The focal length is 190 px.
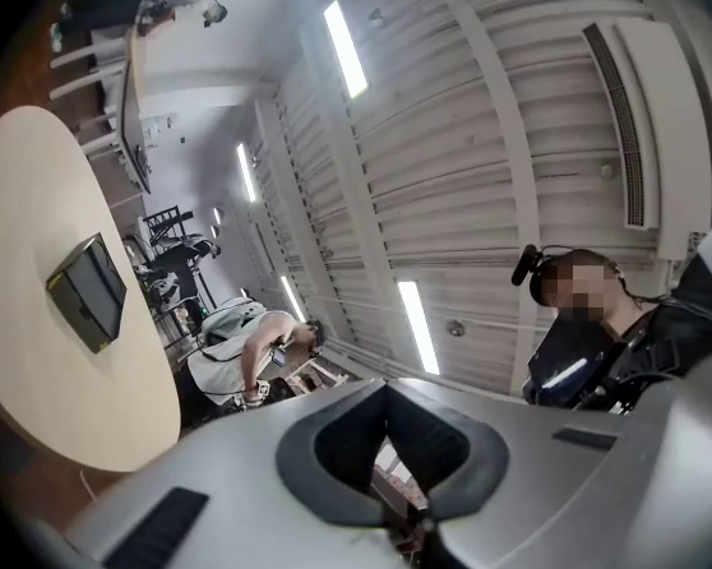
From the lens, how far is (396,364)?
2807 millimetres

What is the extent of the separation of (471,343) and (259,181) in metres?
5.409

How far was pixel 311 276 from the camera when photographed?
11.565 ft

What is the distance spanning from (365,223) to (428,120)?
4.176 feet

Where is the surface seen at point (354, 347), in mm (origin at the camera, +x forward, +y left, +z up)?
(3525, 48, -1189)

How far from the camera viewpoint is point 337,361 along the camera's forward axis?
13.379 feet

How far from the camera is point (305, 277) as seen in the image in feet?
14.742

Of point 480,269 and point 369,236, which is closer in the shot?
point 480,269

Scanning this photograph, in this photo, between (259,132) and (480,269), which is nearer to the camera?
(480,269)

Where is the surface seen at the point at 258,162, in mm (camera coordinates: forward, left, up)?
(3116, 1885, 2255)

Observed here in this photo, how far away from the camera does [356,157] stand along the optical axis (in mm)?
2017

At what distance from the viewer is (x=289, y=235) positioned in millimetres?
4226

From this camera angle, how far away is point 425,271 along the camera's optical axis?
2132 mm

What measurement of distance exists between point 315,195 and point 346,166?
1.124 meters

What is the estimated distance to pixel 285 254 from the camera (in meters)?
4.831

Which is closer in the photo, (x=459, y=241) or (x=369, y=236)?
(x=459, y=241)

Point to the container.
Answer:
(87,292)

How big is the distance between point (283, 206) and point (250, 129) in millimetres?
2315
